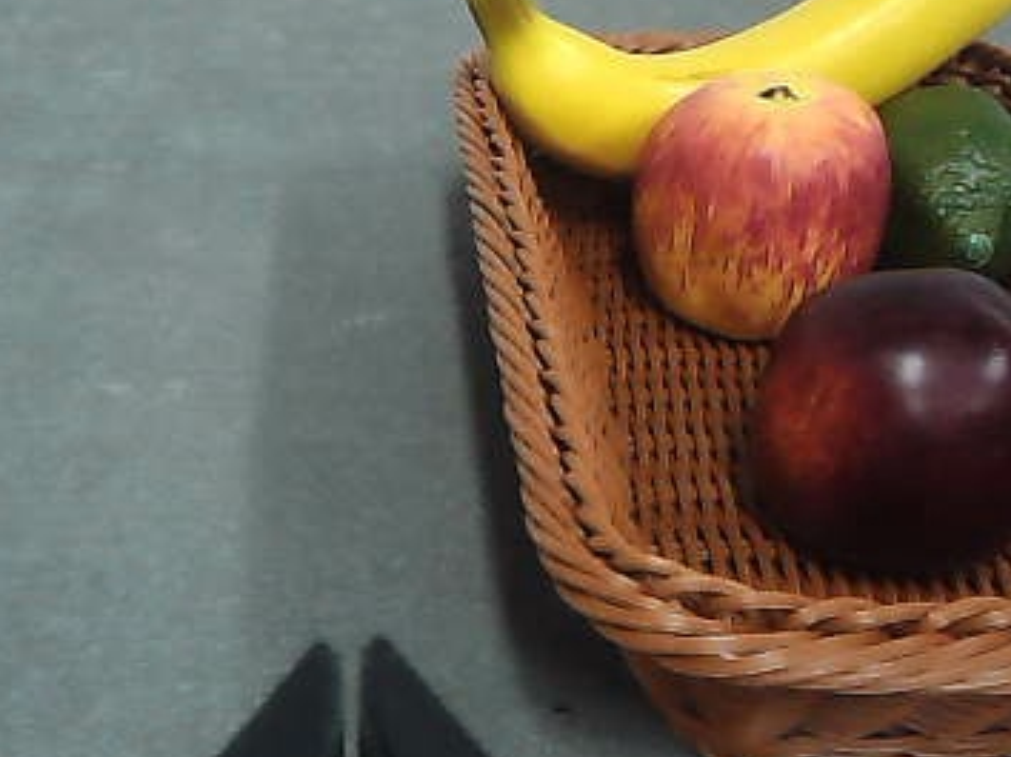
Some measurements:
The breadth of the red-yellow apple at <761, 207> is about 6.7 cm.
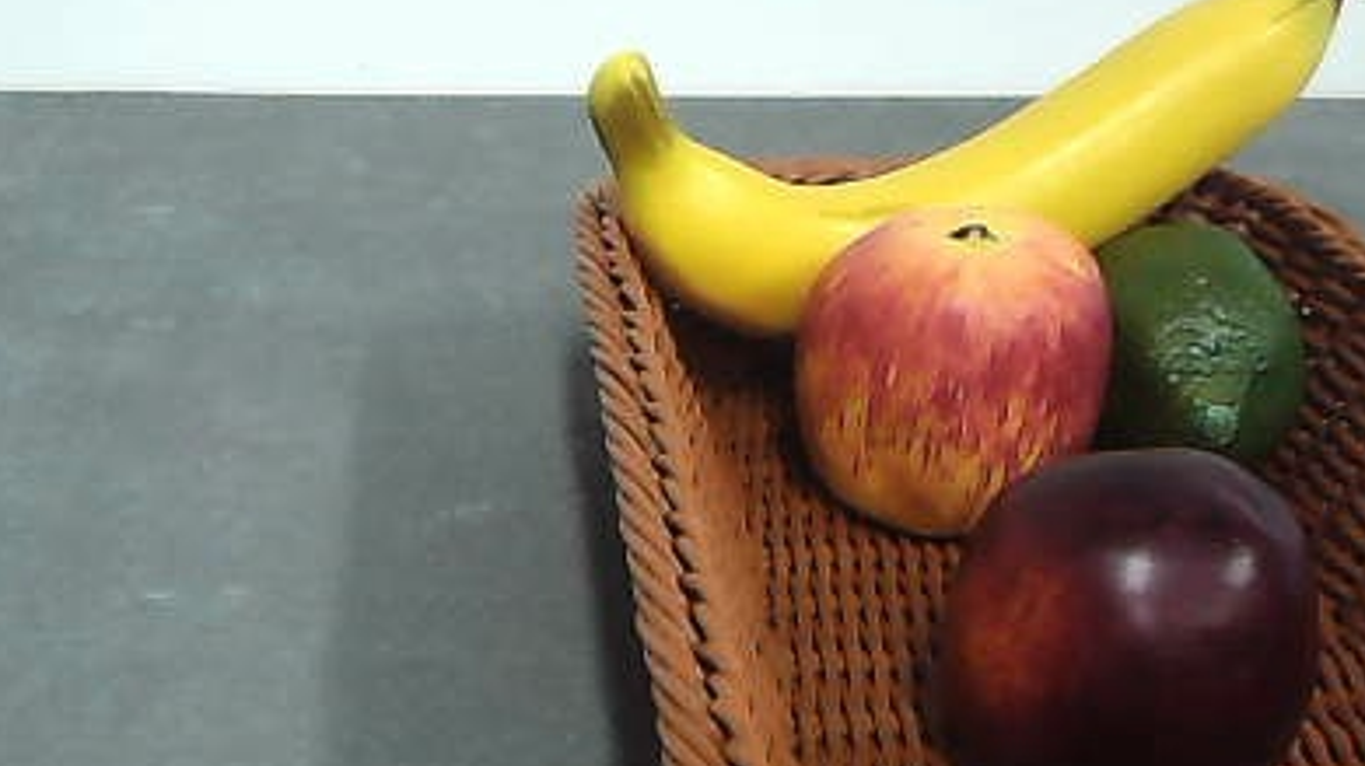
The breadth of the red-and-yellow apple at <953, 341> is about 6.7 cm.
